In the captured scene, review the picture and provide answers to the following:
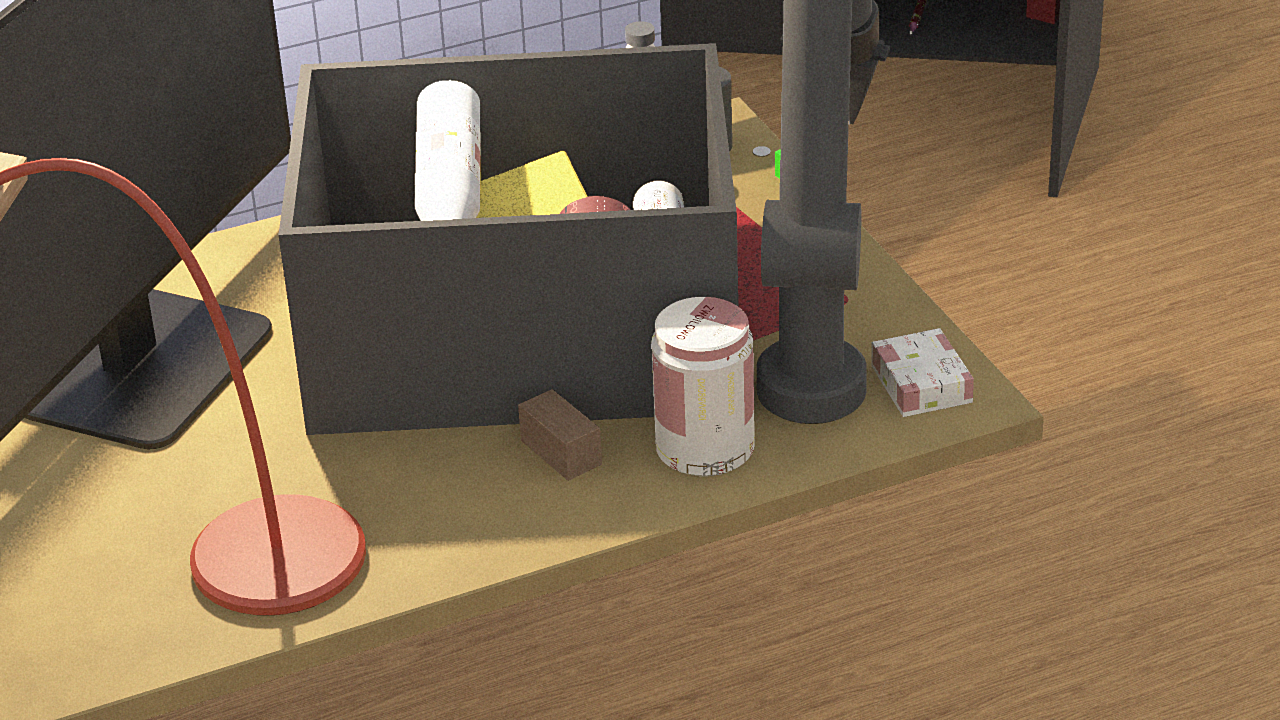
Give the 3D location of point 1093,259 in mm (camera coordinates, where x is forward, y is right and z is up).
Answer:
(3803, 646, 143)

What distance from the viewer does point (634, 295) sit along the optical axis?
2377mm

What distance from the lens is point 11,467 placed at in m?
2.432

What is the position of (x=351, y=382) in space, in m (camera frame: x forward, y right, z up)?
(2.422, -0.262, -0.020)

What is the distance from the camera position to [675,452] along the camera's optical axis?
2372 millimetres

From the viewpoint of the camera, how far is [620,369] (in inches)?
95.45

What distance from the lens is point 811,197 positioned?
233.8cm

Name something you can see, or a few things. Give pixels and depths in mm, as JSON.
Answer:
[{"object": "monitor", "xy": [91, 243], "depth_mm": 2402}, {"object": "block", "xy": [560, 434], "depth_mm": 2372}]

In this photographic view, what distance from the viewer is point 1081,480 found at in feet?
11.151

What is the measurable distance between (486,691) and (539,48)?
751 millimetres

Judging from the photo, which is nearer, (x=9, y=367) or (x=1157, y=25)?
(x=9, y=367)

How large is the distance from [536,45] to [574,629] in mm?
699

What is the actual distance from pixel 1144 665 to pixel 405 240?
1.206 meters

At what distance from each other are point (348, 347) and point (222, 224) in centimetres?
67.5

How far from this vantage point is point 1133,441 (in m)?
3.460

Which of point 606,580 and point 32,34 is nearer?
point 32,34

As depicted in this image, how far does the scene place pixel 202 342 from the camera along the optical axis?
256.4 centimetres

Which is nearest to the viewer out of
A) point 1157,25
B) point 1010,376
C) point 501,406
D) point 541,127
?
point 501,406
